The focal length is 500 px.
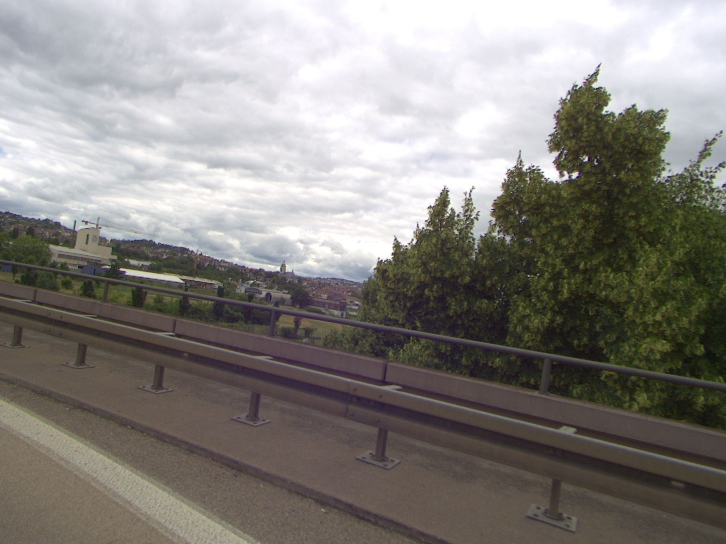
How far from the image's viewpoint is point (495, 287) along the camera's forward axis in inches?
338

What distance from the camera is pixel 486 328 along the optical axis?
8.69 meters

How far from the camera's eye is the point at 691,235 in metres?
8.40

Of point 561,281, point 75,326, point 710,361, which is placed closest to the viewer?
point 75,326

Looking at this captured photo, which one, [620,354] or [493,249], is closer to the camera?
[620,354]

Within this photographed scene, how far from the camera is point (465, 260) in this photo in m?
8.16

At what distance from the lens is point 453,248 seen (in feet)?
28.7

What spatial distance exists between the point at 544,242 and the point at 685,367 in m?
2.47

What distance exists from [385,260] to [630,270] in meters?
3.78

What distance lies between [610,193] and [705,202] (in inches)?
64.6

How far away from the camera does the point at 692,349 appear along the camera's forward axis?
252 inches

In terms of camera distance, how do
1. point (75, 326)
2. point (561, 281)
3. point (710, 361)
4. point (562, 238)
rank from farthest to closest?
point (562, 238), point (561, 281), point (710, 361), point (75, 326)

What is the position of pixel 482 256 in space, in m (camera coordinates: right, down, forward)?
(2.03, -0.25, 8.79)

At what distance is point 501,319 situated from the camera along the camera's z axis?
8689mm

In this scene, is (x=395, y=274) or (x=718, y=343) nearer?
(x=718, y=343)

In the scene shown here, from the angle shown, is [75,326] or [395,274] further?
[395,274]

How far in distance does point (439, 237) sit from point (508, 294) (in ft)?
5.36

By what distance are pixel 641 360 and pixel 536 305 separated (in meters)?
2.06

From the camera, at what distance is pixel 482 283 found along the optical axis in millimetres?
8689

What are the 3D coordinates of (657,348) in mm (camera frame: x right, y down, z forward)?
(3303, 834, 5943)

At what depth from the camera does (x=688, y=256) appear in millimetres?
8039

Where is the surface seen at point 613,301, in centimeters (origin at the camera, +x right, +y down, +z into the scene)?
(354, 41, 744)

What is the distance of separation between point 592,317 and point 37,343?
26.4 feet
